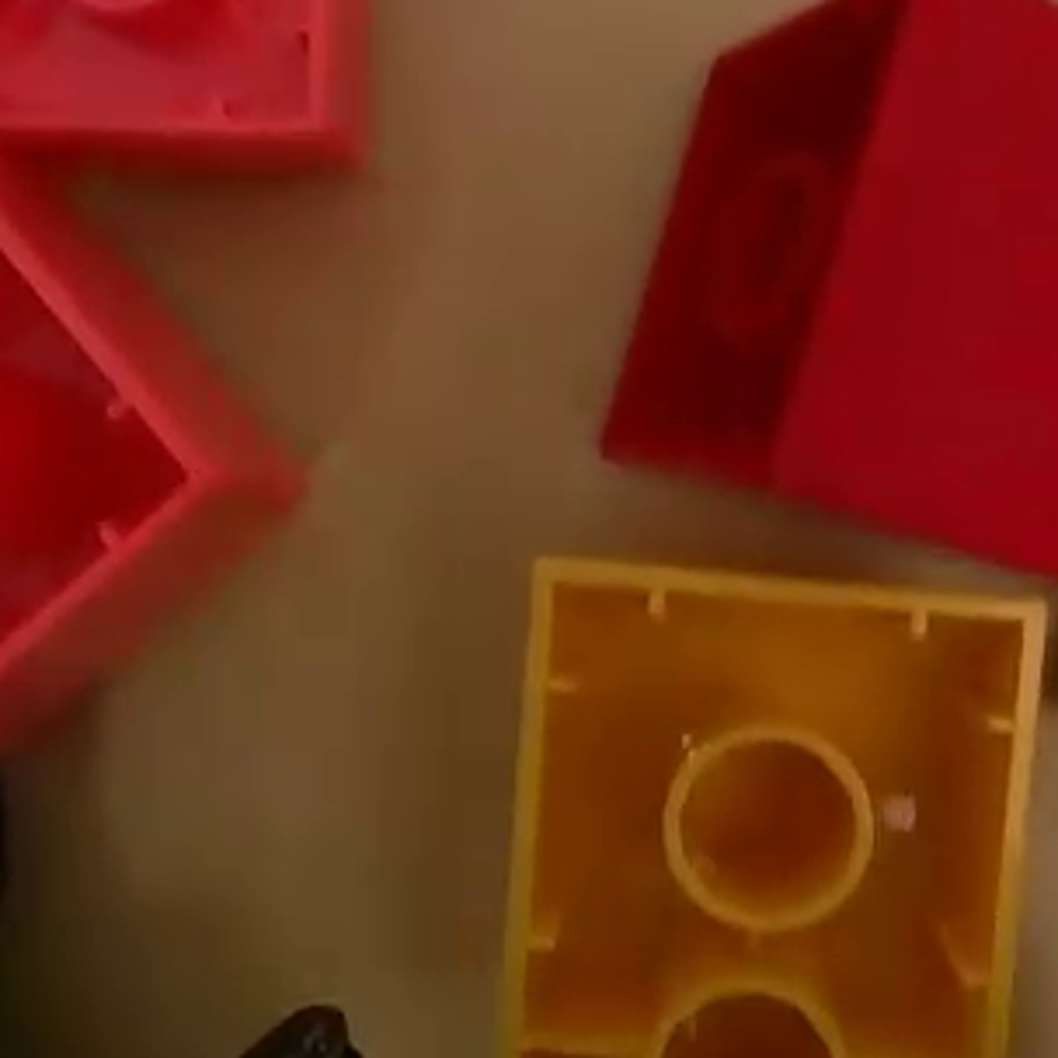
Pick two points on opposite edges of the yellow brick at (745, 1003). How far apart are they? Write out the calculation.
Physical size ≈ 3.2 cm
Opposite edges: (504, 985), (1007, 1023)
Size in the image = √((1007 − 504)² + (1023 − 985)²) = 504 px
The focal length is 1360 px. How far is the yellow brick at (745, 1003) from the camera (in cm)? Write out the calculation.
Distance = focal length × physical size ÷ size in the image = 1360 × 3.2 ÷ 504 = 8.6 cm
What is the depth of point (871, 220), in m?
0.08
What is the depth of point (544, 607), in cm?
8.6
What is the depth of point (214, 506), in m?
0.09
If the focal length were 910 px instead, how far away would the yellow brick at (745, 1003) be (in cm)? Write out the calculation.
Distance = focal length × physical size ÷ size in the image = 910 × 3.2 ÷ 504 = 5.8 cm
